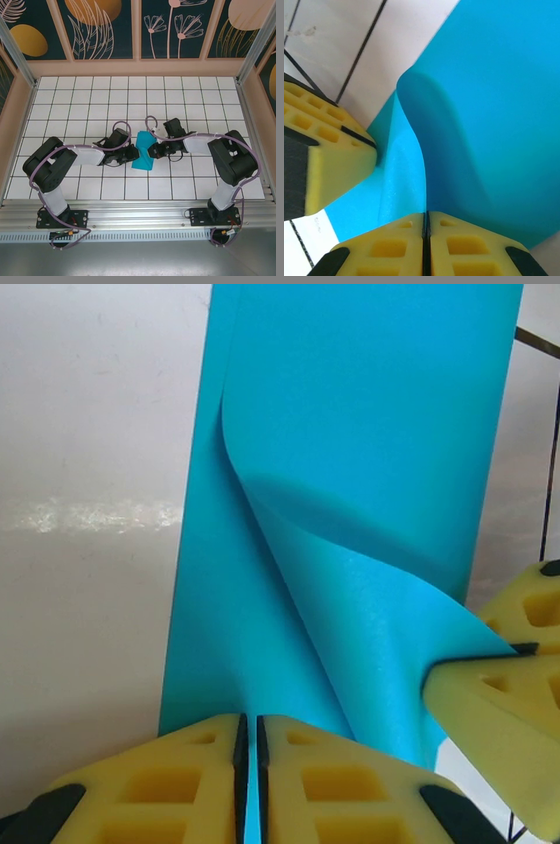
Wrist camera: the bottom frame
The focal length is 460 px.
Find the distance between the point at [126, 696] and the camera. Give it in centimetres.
7.7 centimetres
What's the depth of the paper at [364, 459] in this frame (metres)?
0.110 metres
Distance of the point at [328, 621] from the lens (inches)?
3.8 inches
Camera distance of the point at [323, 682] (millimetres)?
109 millimetres
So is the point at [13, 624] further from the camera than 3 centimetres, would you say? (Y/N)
Y
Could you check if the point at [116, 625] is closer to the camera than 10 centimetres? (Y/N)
Y
